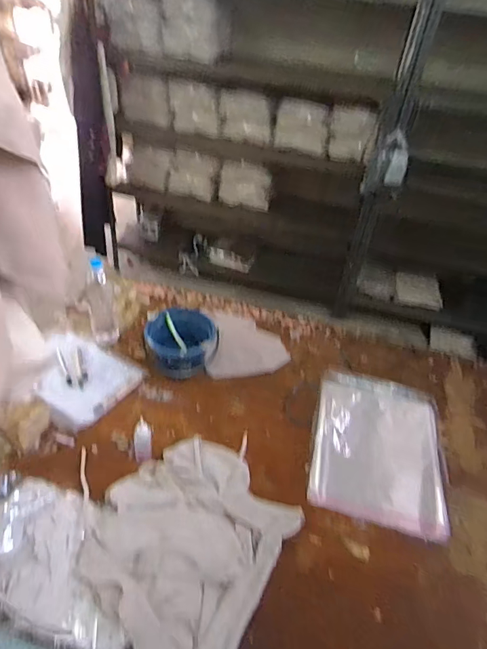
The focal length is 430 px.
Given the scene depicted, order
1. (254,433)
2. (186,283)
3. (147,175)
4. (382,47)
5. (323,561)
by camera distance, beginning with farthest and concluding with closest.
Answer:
1. (186,283)
2. (147,175)
3. (382,47)
4. (254,433)
5. (323,561)

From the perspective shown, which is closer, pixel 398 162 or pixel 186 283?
pixel 398 162

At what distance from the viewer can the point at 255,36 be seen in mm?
1965

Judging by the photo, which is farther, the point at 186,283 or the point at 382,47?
the point at 186,283

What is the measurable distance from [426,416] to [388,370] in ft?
0.62

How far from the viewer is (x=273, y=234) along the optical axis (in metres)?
2.51

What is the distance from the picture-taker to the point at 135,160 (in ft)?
8.18

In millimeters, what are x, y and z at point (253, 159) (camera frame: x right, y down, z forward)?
(52, -875, 2278)

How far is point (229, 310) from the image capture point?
58.58 inches

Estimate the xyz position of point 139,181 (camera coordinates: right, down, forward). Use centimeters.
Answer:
(-62.3, -85.4, 256.1)

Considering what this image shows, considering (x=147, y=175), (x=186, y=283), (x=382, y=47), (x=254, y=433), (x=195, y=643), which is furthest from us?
(x=186, y=283)

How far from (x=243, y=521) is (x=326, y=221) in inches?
70.99

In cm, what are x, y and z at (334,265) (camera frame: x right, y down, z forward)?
(50.2, -33.0, 239.8)

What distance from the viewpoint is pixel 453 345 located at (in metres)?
2.67

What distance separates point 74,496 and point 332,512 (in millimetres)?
560

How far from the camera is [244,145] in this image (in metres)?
2.25

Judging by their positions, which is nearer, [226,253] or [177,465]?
[177,465]

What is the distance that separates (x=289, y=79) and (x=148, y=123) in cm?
81.2

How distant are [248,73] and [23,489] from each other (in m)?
2.00

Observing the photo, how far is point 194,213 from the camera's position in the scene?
2.56 metres

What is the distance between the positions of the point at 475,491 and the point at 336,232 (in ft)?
5.10

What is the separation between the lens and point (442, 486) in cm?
103.4

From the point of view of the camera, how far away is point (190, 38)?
2019mm
